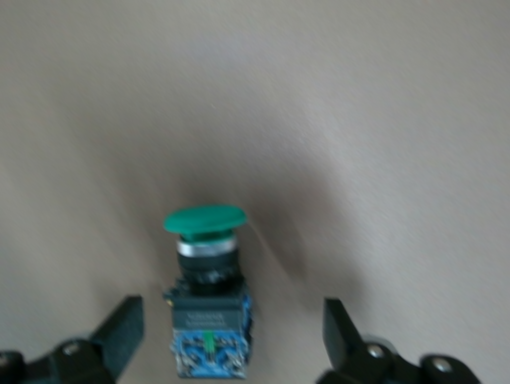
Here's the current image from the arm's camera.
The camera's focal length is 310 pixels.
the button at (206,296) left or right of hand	left
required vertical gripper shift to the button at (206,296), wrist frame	0.016 meters up
